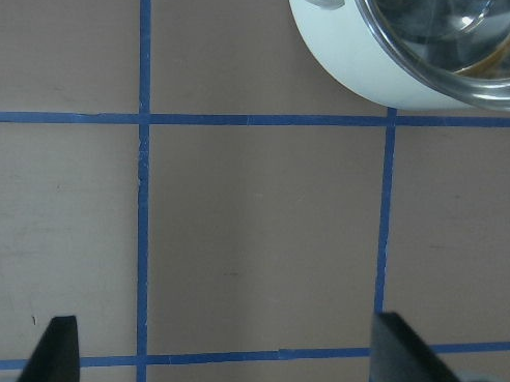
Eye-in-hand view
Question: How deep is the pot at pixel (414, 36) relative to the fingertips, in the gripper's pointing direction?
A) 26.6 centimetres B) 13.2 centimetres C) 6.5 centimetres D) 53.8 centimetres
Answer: A

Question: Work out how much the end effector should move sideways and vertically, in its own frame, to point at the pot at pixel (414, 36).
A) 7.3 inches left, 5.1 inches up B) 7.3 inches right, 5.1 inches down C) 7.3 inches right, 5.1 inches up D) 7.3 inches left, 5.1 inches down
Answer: C

